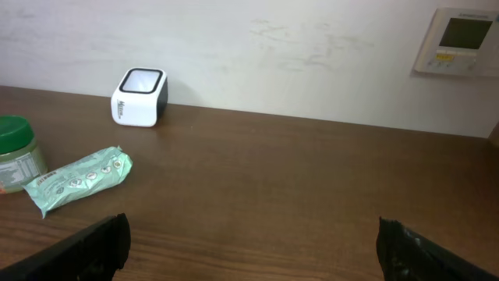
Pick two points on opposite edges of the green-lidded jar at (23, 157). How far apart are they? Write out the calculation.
Actual size ≈ 8.5 cm
Endpoints: (23, 118), (23, 183)
Size in the image = 183 - 118 = 65 px
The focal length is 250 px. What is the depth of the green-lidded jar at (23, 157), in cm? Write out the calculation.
Distance = focal length * actual size / size in the image = 250 * 8.5 / 65 = 32.7 cm
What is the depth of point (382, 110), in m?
0.62
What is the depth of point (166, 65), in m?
0.60
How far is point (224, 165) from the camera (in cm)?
42.9
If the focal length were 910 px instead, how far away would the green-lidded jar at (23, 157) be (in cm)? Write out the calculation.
Distance = focal length * actual size / size in the image = 910 * 8.5 / 65 = 119.0 cm
